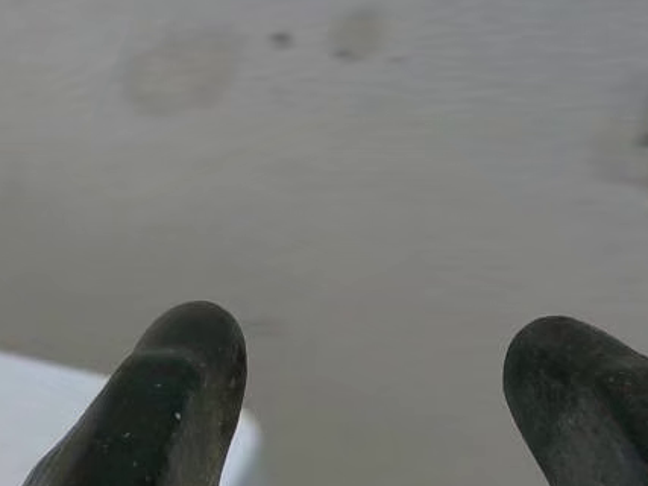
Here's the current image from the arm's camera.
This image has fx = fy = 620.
Camera-to-pixel (x=170, y=158) range? Tell me briefly.
Answer:
Maybe 0.384 m.
Which has the lower depth value, pixel (x=176, y=375) or pixel (x=138, y=23)? Tell me briefly.
Answer:
The nearer one is pixel (x=176, y=375).
How do pixel (x=387, y=350) and pixel (x=592, y=473) compare, which is closer to the camera? Tell me briefly.
Answer:
Pixel (x=592, y=473) is nearer.
Compare the depth of pixel (x=313, y=175) and pixel (x=619, y=421). Which is farther? Tell me briefly.
Answer:
The more distant is pixel (x=313, y=175).
how far apart pixel (x=592, y=473) and pixel (x=313, y=175)
Tell me briefly.
Answer:
I get 0.297 m.
